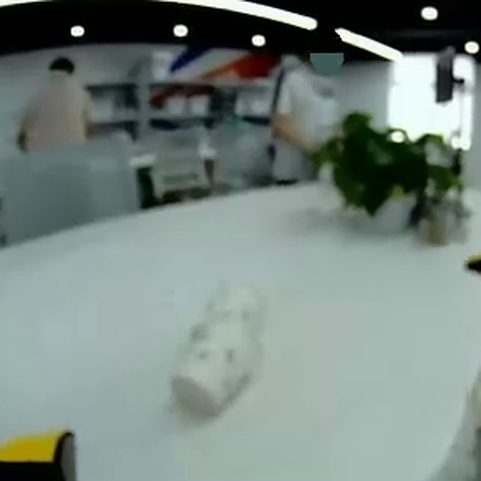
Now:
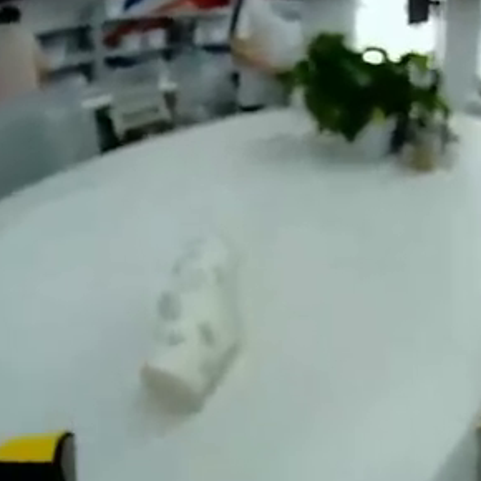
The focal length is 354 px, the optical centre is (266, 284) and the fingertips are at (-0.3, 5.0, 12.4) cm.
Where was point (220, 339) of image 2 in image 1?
[242, 362]
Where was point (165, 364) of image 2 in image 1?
[192, 373]
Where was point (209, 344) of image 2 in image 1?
[233, 363]
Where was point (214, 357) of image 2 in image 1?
[236, 375]
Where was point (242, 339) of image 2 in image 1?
[260, 369]
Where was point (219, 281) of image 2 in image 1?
[245, 318]
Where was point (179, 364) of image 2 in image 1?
[205, 375]
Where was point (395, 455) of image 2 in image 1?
[393, 471]
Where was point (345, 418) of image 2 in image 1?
[346, 437]
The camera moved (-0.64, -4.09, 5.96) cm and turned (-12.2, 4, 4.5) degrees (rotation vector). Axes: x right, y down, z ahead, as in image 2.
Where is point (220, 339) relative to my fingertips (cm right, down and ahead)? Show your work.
Same point in image 1: (242, 362)
Lens distortion: small
With the camera's turn undone = (242, 362) rotated by (12.2, -4, -4.5) degrees = (221, 288)
Parallax in y = 288 - 339 = -51 px
Pixels from centre = 288 - 284 = 4 px
Depth = (focal length * move down - pixels from centre * move ahead) / parallax = (354 * (-4.09) - 4 * 5.96) / (-51) = (-1447.86 - 23.84) / (-51) = -1471.7 / (-51) = 28.9 cm
Right of the camera = (x - centre x) * depth / focal length = (220 - 266) * 28.9 / 354 = -3.8 cm
Down from the camera = (y - centre y) * depth / focal length = (339 - 284) * 28.9 / 354 = 4.5 cm
From the fingertips = (right, down, depth) - fingertips = (-3.8, 4.5, 28.9) - (-0.3, 5.0, 12.4) = (-3.5, -0.5, 16.5) cm
Would the fingertips close on that exact spot? no
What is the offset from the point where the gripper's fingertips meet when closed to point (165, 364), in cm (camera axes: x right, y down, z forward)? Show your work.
Same point in image 1: (192, 373)
Lens distortion: small
With the camera's turn undone = (192, 373) rotated by (12.2, -4, -4.5) degrees = (173, 303)
Parallax in y = 303 - 364 = -61 px
Pixels from centre = 303 - 284 = 19 px
Depth = (focal length * move down - pixels from centre * move ahead) / parallax = (354 * (-4.09) - 19 * 5.96) / (-61) = (-1447.86 - 113.24) / (-61) = -1561.1 / (-61) = 25.6 cm
Right of the camera: about -7.7 cm
Down from the camera: about 6.0 cm
From the fingertips = (right, down, depth) - fingertips = (-7.7, 6.0, 25.6) - (-0.3, 5.0, 12.4) = (-7.4, 1.0, 13.2) cm
Would the fingertips close on that exact spot? no
